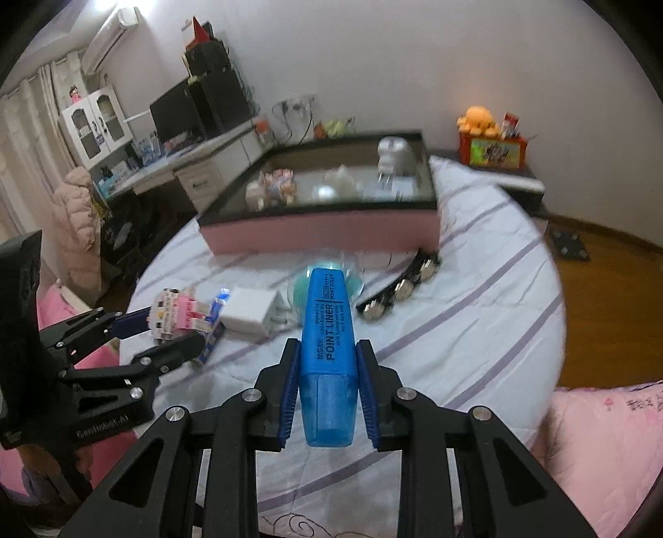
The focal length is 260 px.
Query: If you stretched a string from the blue highlighter @ x=327, y=361 straight to the black hair clip @ x=424, y=266, how long would it be? Use a full sentence.
Result: Measured in 3D, the distance from the blue highlighter @ x=327, y=361 to the black hair clip @ x=424, y=266 is 0.146 m.
Query: For my lab report, what is the width of the blue highlighter? Use a full sentence.
Result: The blue highlighter measures 0.024 m across.
Query: Give me the range from the camera to the blue highlighter. Use a full sentence.
Result: The photo places the blue highlighter at a depth of 0.104 m.
Query: How far off is the black hair clip from whoever took this picture? Use a full sentence.
Result: From the viewpoint of this photo, the black hair clip is 0.212 m away.
